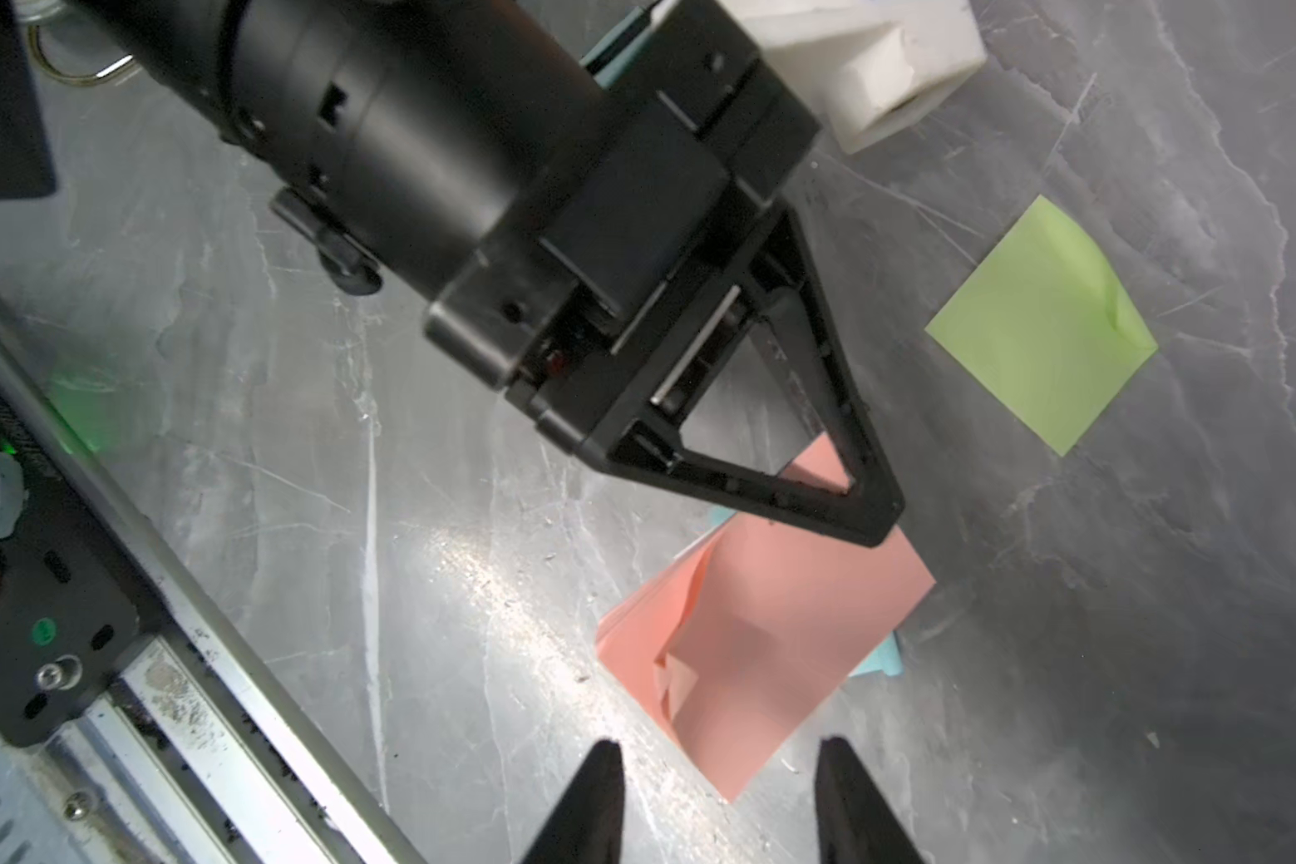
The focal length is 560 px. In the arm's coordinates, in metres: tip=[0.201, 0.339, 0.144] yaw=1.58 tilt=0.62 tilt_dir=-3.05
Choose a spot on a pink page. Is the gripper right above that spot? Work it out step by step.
Pink page: at (741, 636)
Where the gripper would land: (716, 704)
Error right in the picture ≈ 0.007 m
Error up in the picture ≈ 0.015 m
Picture right, in the arm's axes = (cos(yaw), sin(yaw)) = (cos(1.58), sin(1.58)) = (-0.009, 1.000)
Picture up, in the arm's axes = (-sin(yaw), cos(yaw)) = (-1.000, -0.009)
Move = error right × picture right + error up × picture up = 0.007 × (-0.009, 1.000) + 0.015 × (-1.000, -0.009) = (-0.015, 0.007) m
New position = tip + move = (0.201, 0.339) + (-0.015, 0.007) = (0.186, 0.346) m
Length of the move = √((-0.015)² + 0.007²) = 0.017 m
Lined up (within 0.02 m)? 0.017 < 0.02, so yes
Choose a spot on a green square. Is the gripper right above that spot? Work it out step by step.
Green square: at (1041, 324)
Where the gripper would land: (716, 704)
Error right in the picture ≈ 0.131 m
Error up in the picture ≈ 0.122 m
Picture right, in the arm's axes = (cos(yaw), sin(yaw)) = (cos(1.58), sin(1.58)) = (-0.009, 1.000)
Picture up, in the arm's axes = (-sin(yaw), cos(yaw)) = (-1.000, -0.009)
Move = error right × picture right + error up × picture up = 0.131 × (-0.009, 1.000) + 0.122 × (-1.000, -0.009) = (-0.123, 0.130) m
New position = tip + move = (0.201, 0.339) + (-0.123, 0.130) = (0.078, 0.469) m
Length of the move = √((-0.123)² + 0.130²) = 0.179 m
Lined up (within 0.02 m)? 0.179 ≥ 0.02, so no
